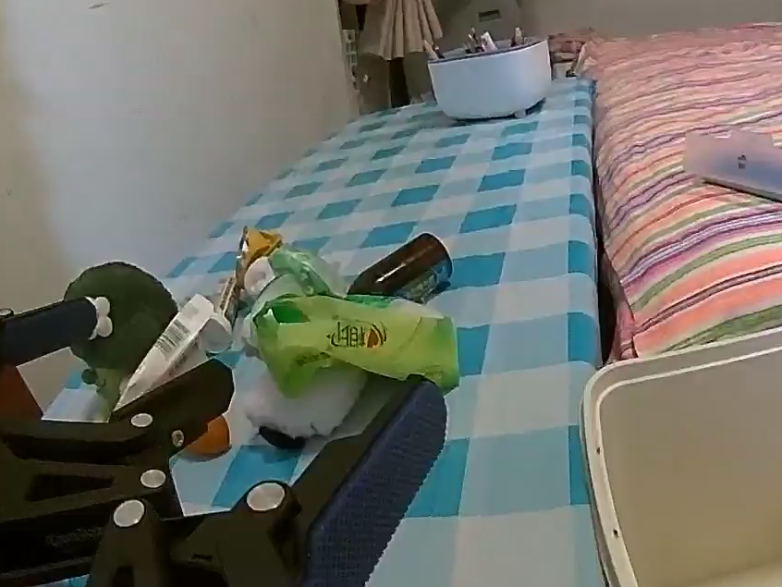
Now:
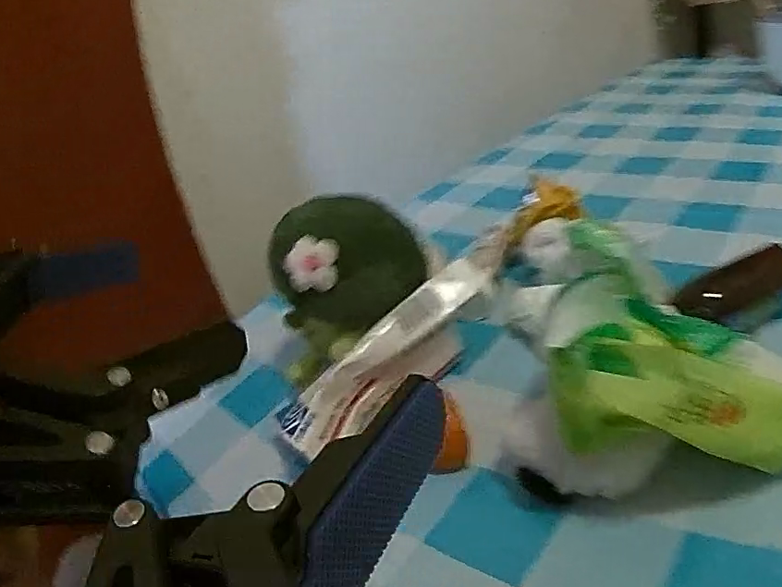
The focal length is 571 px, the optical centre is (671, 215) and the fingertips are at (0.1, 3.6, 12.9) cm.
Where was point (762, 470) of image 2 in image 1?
[422, 384]
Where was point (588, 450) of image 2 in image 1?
[296, 392]
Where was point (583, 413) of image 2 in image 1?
[281, 359]
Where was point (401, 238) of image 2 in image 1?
[156, 289]
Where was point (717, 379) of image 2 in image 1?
[364, 315]
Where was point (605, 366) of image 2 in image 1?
[284, 319]
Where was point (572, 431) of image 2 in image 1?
[281, 379]
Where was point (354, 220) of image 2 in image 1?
[118, 280]
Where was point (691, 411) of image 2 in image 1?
[348, 338]
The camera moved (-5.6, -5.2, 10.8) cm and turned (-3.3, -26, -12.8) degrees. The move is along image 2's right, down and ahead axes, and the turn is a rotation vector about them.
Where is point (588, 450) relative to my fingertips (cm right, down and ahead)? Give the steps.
Same point in image 1: (296, 392)
Lens distortion: noticeable, but triangulation still works here
Corrected for the turn = (296, 392) rotated by (3.3, 26, 12.8) degrees = (579, 285)
Parallax in y = 285 - 450 = -165 px
Pixels from centre = 285 - 215 = 70 px
Depth = (focal length · move down - pixels from centre · move ahead) / parallax = (571 · (-5.2) - 70 · 10.8) / (-165) = (-2969.2 - 756) / (-165) = -3725.2 / (-165) = 22.6 cm
Right of the camera ≈ -3.5 cm
Down from the camera ≈ 10.0 cm
From the fingertips = (right, down, depth) - fingertips = (-3.5, 10.0, 22.6) - (0.1, 3.6, 12.9) = (-3.6, 6.4, 9.7) cm
Would closing now pinch that exact spot? no
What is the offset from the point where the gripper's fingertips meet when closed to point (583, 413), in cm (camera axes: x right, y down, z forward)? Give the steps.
Same point in image 1: (281, 359)
Lens distortion: noticeable, but triangulation still works here
Corrected for the turn = (281, 359) rotated by (3.3, 26, 12.8) degrees = (574, 255)
Parallax in y = 255 - 413 = -158 px
Pixels from centre = 255 - 215 = 40 px
Depth = (focal length · move down - pixels from centre · move ahead) / parallax = (571 · (-5.2) - 40 · 10.8) / (-158) = (-2969.2 - 432) / (-158) = -3401.2 / (-158) = 21.5 cm
Right of the camera ≈ -3.5 cm
Down from the camera ≈ 7.9 cm
From the fingertips = (right, down, depth) - fingertips = (-3.5, 7.9, 21.5) - (0.1, 3.6, 12.9) = (-3.6, 4.3, 8.6) cm
Would closing now pinch that exact spot? no
